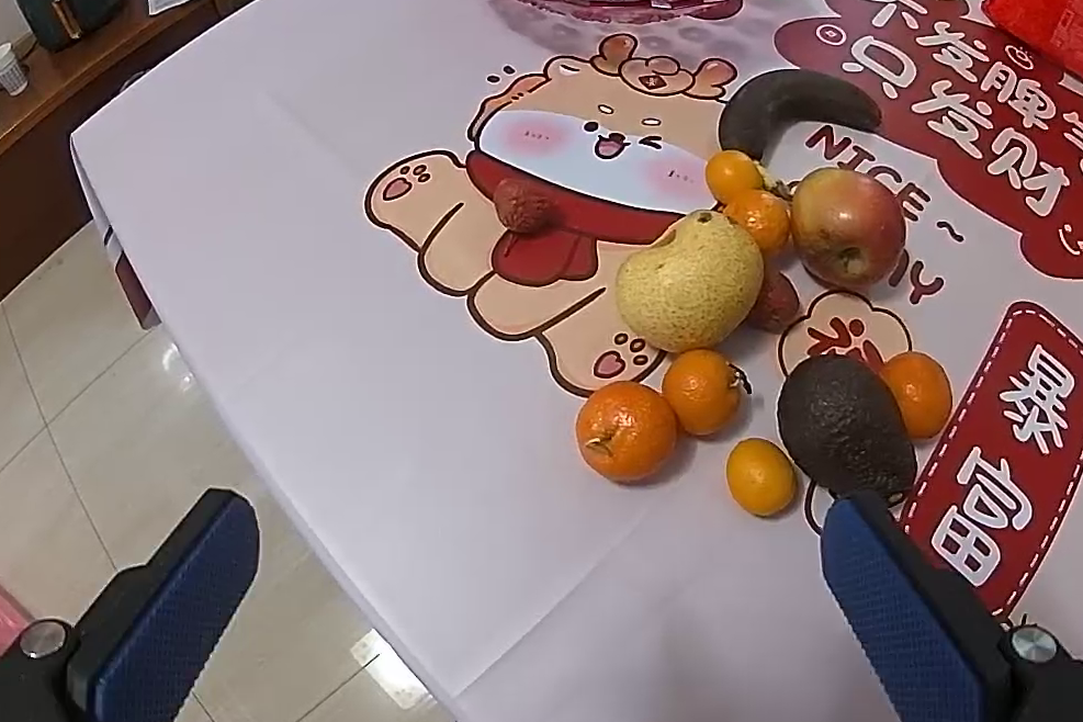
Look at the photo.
If the image centre were the origin and the x-axis pointed right, would the dark avocado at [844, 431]'s x value be positive or negative? Answer in JSON.
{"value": "positive"}
Gust hitting the red apple on its outward-facing side: would it move right or left in the photo? Answer in JSON.
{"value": "left"}
Suppose you stand behind the camera facing the same way. Which shoulder, left or right, is the dark avocado farther from? Answer in JSON.
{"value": "left"}
